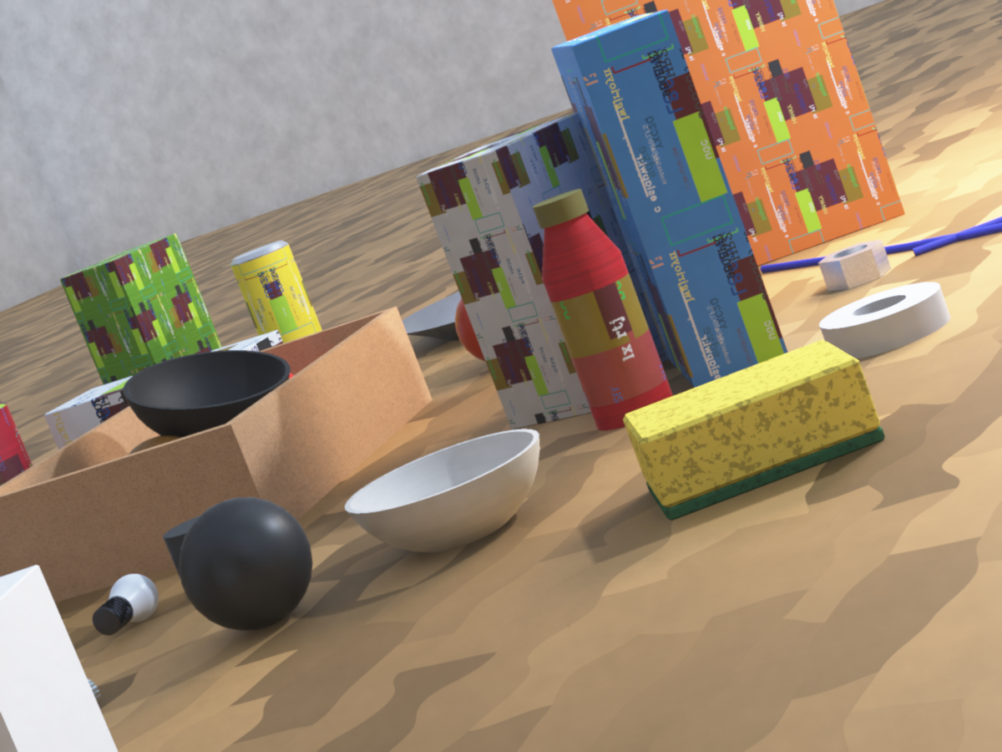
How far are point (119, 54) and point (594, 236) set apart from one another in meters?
4.461

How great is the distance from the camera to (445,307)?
5.975 feet

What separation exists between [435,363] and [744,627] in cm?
92.3

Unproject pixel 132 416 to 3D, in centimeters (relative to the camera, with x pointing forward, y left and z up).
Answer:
(145.0, 27.1, -3.0)

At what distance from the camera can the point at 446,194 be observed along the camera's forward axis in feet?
3.982

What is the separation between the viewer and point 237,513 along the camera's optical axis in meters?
0.972

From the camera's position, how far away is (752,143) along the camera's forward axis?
58.88 inches

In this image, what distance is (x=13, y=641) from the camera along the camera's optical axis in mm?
790

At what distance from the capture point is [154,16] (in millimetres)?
5286

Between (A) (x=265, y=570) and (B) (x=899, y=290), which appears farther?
(B) (x=899, y=290)

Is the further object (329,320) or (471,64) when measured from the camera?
(471,64)

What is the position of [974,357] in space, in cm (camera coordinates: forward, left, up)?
(100.0, -24.0, 1.0)

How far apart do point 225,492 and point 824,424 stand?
1.408 feet

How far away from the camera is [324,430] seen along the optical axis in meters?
1.292

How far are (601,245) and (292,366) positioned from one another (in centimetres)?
42.2

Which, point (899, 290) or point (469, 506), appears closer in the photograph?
point (469, 506)

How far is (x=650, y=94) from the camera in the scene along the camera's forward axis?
114.1 cm

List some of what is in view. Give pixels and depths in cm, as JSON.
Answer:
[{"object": "bulb", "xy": [126, 604], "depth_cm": 108.7}, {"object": "box", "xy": [670, 196], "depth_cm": 115.1}]
